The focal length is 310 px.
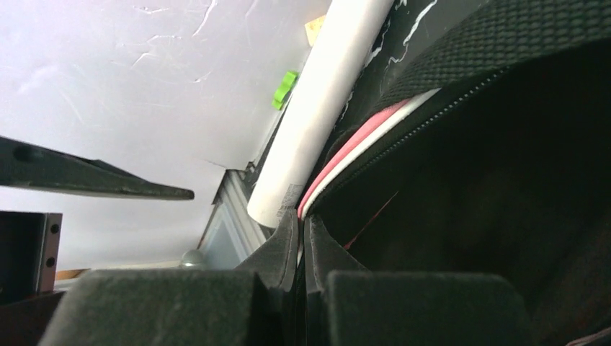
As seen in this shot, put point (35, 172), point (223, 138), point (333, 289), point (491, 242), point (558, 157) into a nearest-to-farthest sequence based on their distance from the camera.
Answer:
point (333, 289) < point (35, 172) < point (558, 157) < point (491, 242) < point (223, 138)

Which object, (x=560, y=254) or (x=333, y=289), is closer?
(x=333, y=289)

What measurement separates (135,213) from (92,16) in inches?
14.14

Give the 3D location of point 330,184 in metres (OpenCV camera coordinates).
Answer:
(0.009, 0.003, 0.121)

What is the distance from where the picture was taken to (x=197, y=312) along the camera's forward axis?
31mm

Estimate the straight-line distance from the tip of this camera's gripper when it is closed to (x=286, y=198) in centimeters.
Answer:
28.1

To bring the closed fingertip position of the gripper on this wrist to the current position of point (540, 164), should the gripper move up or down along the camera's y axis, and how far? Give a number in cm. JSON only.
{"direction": "up", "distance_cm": 2.9}

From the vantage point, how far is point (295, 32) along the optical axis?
1.672 feet

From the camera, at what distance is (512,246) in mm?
249

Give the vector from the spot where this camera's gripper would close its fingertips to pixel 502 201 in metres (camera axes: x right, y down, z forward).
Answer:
(0.163, 0.001, 0.104)

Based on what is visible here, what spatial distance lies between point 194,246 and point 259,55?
480 mm

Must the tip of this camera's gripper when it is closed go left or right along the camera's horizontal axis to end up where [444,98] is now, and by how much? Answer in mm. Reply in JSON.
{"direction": "right", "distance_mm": 44}

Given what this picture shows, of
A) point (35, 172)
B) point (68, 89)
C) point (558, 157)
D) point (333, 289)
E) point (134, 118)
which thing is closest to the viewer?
point (333, 289)

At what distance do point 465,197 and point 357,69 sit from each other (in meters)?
0.198

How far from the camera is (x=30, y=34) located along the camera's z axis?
1.192 ft

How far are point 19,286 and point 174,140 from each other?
38.8 cm

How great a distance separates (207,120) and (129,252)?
353mm

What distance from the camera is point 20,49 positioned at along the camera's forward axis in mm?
367

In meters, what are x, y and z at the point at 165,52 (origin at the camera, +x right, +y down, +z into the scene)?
(-0.201, -0.177, 0.441)

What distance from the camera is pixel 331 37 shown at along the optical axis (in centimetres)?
35.8

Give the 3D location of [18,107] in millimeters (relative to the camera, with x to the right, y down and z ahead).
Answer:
(-379, -90, 405)

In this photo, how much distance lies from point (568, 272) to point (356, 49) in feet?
0.950

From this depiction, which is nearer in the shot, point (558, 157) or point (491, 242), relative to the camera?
point (558, 157)

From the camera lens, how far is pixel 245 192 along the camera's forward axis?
1.987 feet

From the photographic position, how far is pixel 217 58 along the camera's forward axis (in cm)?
48.2

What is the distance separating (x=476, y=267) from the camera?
267mm

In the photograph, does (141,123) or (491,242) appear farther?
(141,123)
